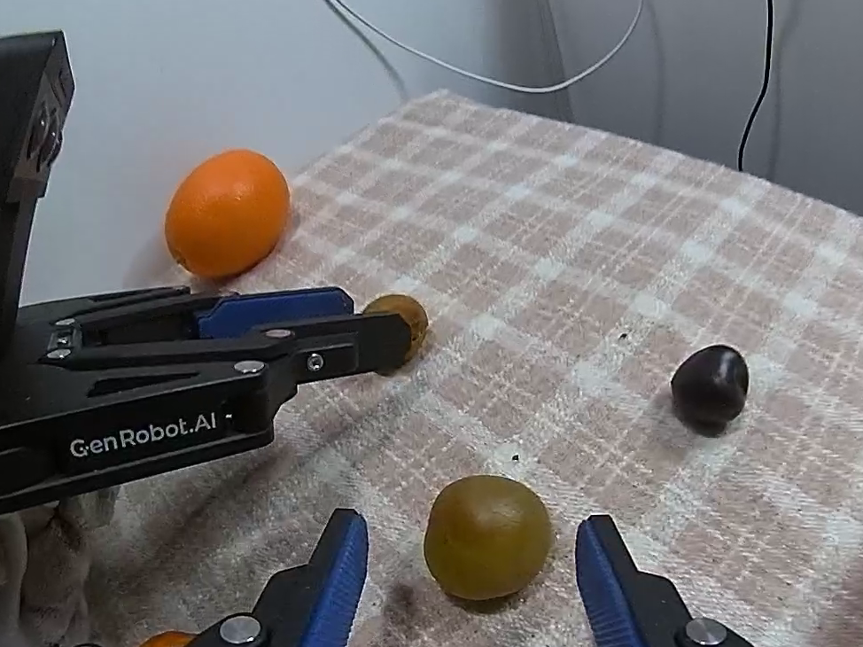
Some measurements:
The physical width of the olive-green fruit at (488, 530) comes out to 31 mm.
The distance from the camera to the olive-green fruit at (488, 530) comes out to 128 mm.
